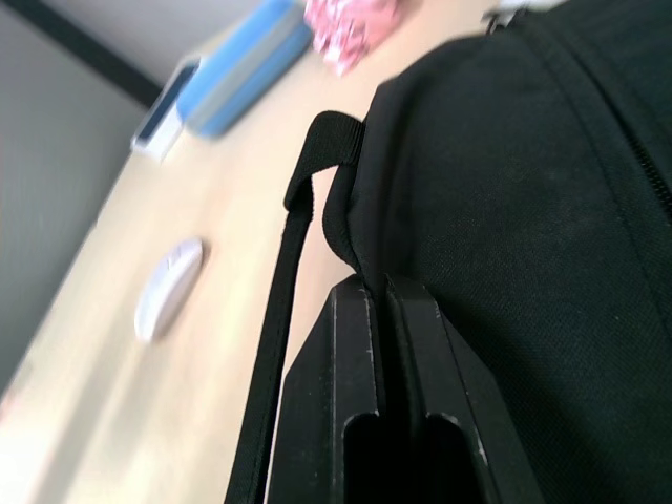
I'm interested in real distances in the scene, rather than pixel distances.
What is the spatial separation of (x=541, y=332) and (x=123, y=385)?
0.36 m

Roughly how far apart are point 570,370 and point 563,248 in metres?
0.03

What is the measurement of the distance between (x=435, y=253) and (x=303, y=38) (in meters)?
0.40

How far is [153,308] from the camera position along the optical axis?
0.38m

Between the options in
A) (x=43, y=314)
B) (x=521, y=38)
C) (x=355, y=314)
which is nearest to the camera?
(x=355, y=314)

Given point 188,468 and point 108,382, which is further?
point 108,382

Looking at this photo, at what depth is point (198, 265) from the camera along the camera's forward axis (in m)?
0.37

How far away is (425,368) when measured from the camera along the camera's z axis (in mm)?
64

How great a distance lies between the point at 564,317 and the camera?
94mm

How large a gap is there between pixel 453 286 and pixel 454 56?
0.12 m

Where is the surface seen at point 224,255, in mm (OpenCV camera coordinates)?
(-94, 2, 351)

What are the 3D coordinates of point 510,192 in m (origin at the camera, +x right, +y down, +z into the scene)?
(0.052, -0.018, 0.120)

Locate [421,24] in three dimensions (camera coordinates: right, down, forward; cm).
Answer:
(7.0, -18.4, 32.8)

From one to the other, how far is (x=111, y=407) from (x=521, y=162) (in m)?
0.37

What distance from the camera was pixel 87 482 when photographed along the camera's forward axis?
1.054ft

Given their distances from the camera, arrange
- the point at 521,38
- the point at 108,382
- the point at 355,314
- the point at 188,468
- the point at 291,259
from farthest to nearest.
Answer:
1. the point at 108,382
2. the point at 188,468
3. the point at 521,38
4. the point at 291,259
5. the point at 355,314

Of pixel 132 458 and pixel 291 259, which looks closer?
pixel 291 259

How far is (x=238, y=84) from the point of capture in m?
0.45

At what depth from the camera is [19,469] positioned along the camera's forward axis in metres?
0.41

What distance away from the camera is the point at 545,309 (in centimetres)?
9.6

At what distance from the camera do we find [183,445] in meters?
0.27

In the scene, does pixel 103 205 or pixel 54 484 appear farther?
pixel 103 205

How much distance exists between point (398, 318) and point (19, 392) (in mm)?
629
